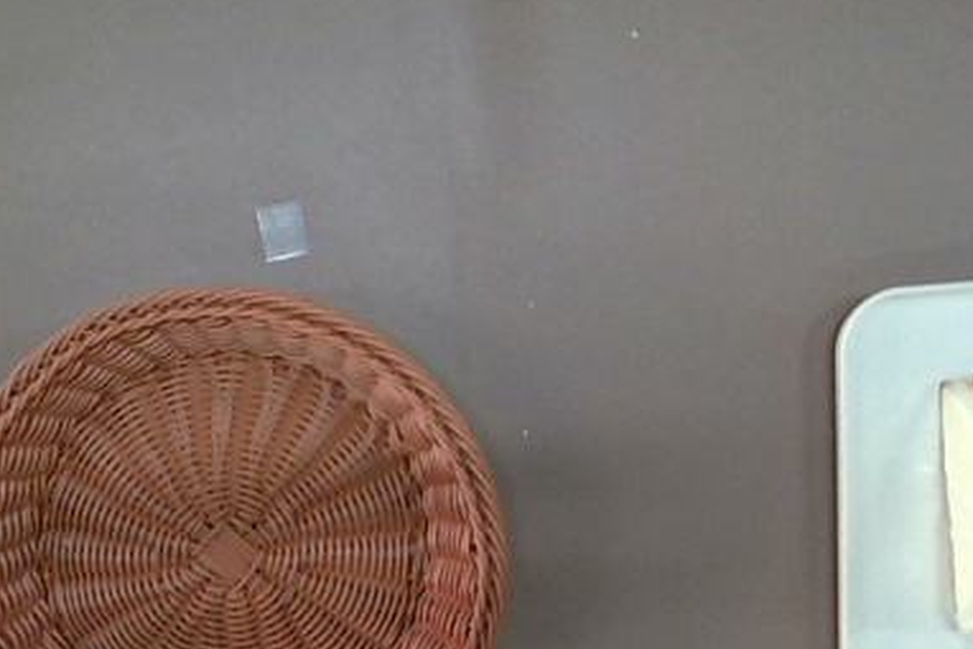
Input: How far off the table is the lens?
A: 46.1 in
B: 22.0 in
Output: B
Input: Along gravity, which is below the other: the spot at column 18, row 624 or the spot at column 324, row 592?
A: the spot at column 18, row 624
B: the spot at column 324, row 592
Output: B
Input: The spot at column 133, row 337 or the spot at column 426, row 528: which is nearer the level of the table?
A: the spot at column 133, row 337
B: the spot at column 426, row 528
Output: B
